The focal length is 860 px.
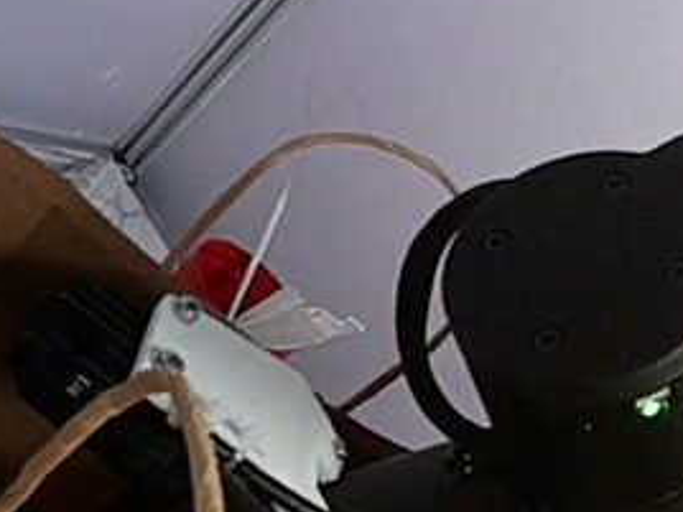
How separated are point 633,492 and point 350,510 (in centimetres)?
7.7

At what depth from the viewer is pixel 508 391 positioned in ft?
0.494

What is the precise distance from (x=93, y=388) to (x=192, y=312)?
35 millimetres

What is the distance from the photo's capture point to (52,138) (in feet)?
2.906

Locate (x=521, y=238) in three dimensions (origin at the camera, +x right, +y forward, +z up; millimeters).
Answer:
(35, 167, 3)

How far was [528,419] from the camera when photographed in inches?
6.07

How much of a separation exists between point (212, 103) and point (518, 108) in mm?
361

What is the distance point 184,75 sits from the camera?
95.9 cm

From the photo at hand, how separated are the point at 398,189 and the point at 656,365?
0.729 meters

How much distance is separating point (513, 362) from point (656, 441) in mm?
34

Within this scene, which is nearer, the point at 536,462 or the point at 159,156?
the point at 536,462

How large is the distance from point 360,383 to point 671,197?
72.5 cm

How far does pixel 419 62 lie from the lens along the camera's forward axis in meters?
0.854

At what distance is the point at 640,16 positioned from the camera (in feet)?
2.453

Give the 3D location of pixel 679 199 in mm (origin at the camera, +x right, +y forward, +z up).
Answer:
(65, 158, 9)

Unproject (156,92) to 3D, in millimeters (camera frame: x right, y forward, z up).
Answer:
(-212, 961, 187)

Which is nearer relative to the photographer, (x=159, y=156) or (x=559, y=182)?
(x=559, y=182)

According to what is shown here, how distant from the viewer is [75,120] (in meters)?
0.909

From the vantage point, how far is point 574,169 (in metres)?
0.172

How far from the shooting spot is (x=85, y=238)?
0.211m
